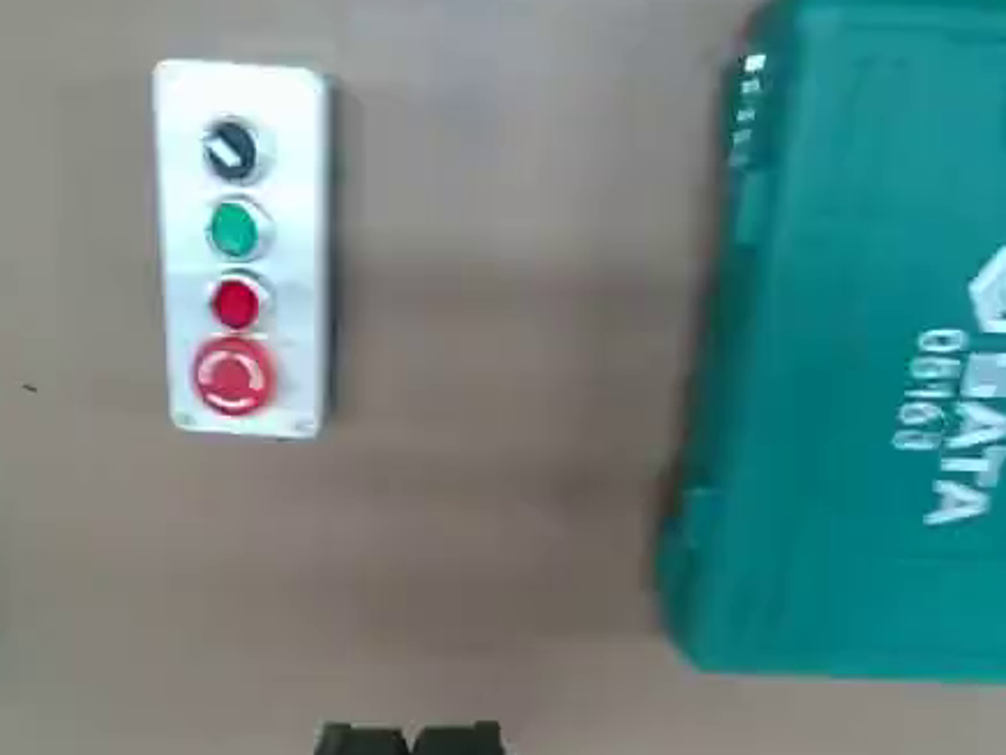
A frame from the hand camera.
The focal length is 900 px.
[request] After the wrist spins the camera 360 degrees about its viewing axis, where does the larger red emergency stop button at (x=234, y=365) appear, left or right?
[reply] Left.
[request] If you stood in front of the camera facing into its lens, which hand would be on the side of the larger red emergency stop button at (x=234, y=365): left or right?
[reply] Right.
